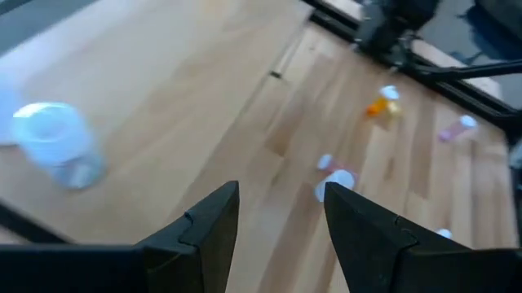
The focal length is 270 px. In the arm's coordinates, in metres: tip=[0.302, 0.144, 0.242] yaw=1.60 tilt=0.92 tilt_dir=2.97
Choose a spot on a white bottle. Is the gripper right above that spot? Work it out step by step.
White bottle: pixel (53, 142)
Going straight down, the gripper lands at: (239, 246)
Error right in the picture ≈ -0.116 m
Error up in the picture ≈ 0.035 m
Picture right, in the arm's axes = (cos(yaw), sin(yaw)) = (cos(1.60), sin(1.60)) = (-0.029, 1.000)
Picture up, in the arm's axes = (-sin(yaw), cos(yaw)) = (-1.000, -0.029)
Move = error right · picture right + error up · picture up = -0.116 · (-0.029, 1.000) + 0.035 · (-1.000, -0.029) = (-0.032, -0.117) m
Goal = tip + move = (0.302, 0.144) + (-0.032, -0.117) = (0.270, 0.027) m
Length of the move = √((-0.032)² + (-0.117)²) = 0.121 m
Lined up (within 0.02 m)? 0.121 ≥ 0.02, so no
